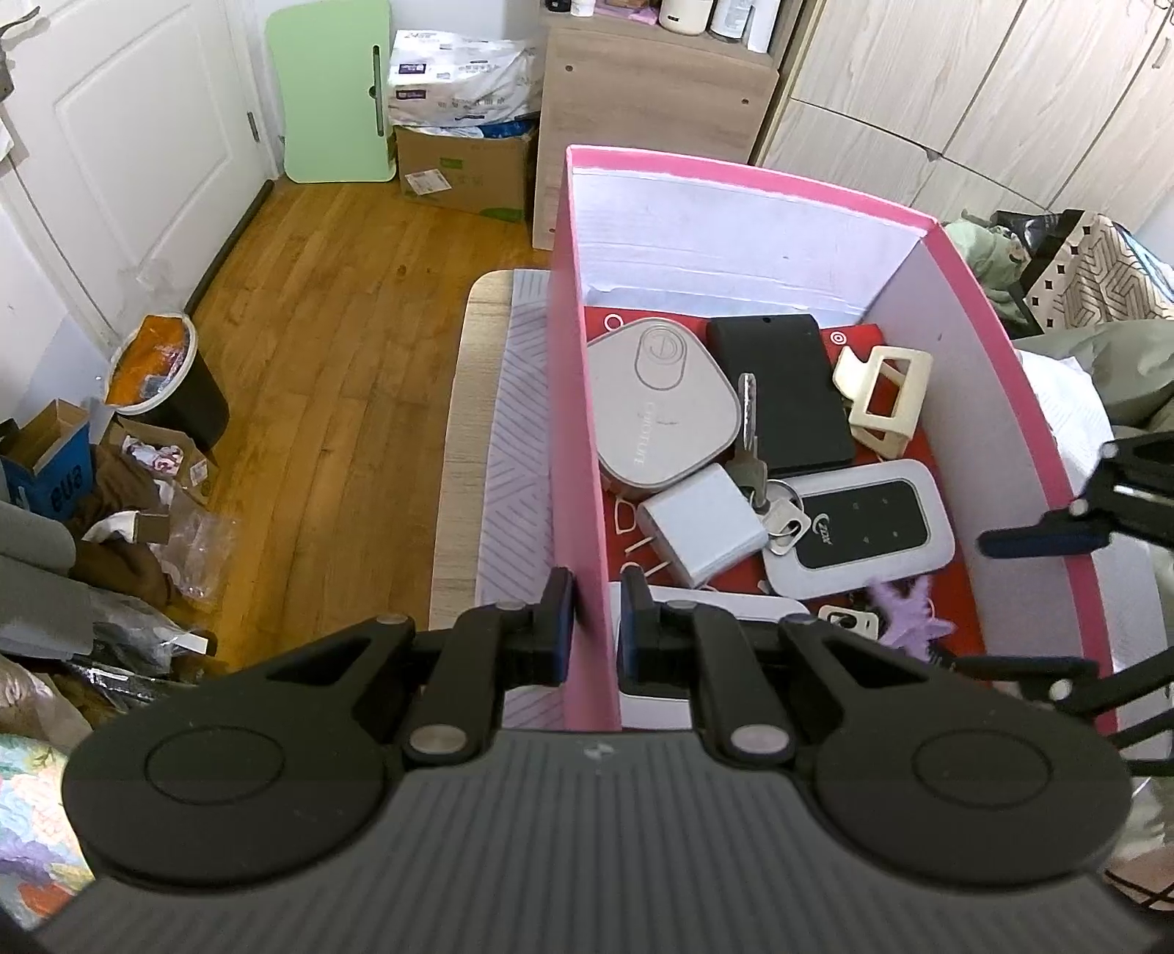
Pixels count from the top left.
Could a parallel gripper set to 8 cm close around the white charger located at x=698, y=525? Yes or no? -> Yes
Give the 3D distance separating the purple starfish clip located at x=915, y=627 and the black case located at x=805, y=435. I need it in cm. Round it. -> 11 cm
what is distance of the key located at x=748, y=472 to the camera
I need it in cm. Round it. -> 24 cm
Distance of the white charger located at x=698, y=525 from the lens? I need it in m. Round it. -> 0.23 m
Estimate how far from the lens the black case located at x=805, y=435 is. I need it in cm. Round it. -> 25 cm
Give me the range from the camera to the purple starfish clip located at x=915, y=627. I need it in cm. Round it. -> 20 cm
